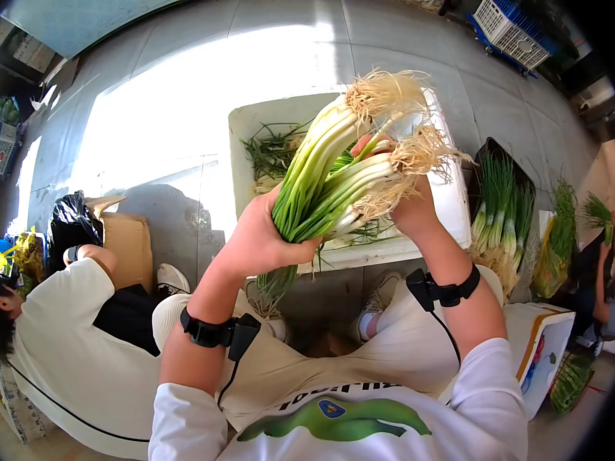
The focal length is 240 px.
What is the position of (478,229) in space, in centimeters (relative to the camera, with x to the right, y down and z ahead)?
(58.3, -0.9, 65.1)

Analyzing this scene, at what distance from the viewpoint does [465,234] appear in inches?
19.43

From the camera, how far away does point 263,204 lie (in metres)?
0.239

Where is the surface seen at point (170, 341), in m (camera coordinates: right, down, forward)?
(-0.183, 0.150, 0.255)

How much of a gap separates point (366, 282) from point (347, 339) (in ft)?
0.688

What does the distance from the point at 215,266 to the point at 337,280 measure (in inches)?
23.24

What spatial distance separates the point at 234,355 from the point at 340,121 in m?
0.311

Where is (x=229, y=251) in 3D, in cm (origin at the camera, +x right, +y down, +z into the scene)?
(-8.5, 2.3, 24.9)

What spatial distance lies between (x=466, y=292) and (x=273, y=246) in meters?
0.258

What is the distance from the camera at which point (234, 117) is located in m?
0.532

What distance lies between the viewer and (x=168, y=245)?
793 mm

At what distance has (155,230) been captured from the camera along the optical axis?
0.797 meters

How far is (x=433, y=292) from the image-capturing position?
308 millimetres

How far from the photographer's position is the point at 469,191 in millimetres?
794

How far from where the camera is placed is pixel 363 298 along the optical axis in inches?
31.09

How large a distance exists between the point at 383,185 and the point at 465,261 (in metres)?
0.164

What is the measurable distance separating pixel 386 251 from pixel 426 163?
360 millimetres

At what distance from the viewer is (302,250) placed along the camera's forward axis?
237 millimetres
